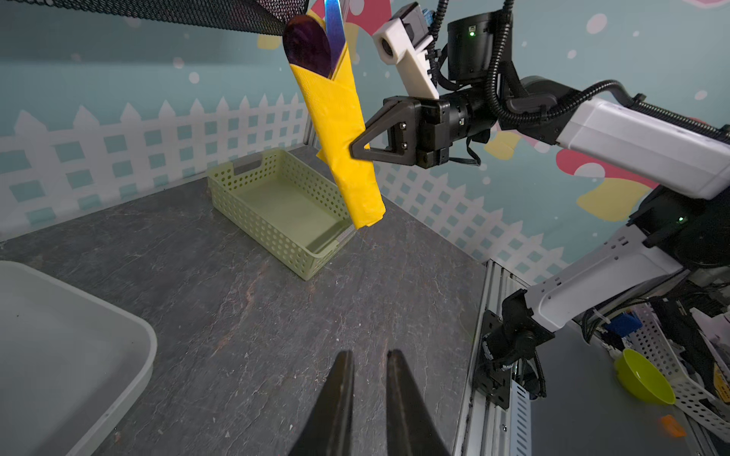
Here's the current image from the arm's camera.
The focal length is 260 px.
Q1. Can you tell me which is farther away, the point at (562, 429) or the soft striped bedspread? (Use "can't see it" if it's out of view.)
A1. can't see it

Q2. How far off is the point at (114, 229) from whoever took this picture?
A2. 44.1 cm

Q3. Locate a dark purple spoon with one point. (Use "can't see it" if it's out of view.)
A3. (308, 48)

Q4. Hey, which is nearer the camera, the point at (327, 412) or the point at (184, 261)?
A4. the point at (327, 412)

